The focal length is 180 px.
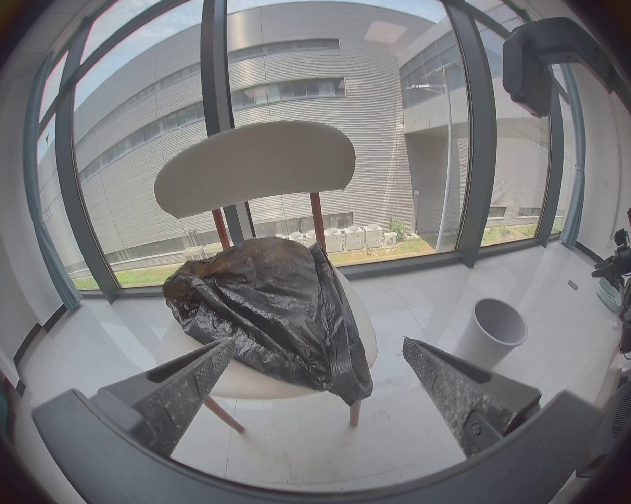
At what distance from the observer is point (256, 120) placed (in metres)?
0.715

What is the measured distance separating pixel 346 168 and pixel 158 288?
1.455 metres

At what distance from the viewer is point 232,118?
27.08 inches

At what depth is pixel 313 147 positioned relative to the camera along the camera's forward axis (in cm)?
33.5

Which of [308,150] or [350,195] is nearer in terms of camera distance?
[308,150]

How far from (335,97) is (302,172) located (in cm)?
70.4

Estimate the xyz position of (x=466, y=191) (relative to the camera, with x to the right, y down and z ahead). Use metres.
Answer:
(1.017, -0.412, 0.950)

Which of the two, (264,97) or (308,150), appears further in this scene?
(264,97)

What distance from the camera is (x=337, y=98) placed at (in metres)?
0.719

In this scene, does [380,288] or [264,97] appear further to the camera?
[380,288]

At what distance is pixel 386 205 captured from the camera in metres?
0.972

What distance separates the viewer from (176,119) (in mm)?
655

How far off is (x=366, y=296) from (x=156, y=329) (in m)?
1.211

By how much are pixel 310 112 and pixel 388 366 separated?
1162 millimetres

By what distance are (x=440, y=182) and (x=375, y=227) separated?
519 mm

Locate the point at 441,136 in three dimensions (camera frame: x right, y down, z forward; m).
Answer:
(0.749, -0.687, 0.807)

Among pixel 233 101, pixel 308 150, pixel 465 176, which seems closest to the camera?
pixel 308 150

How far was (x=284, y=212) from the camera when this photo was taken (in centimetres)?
95.0

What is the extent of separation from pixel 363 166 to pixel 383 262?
0.601 m

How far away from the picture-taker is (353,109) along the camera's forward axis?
0.746 metres

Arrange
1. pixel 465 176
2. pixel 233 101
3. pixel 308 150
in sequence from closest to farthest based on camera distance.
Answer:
pixel 308 150, pixel 233 101, pixel 465 176

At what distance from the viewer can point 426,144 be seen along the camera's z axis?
83.3cm

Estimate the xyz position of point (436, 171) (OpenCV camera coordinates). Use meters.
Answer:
(0.727, -0.486, 0.899)
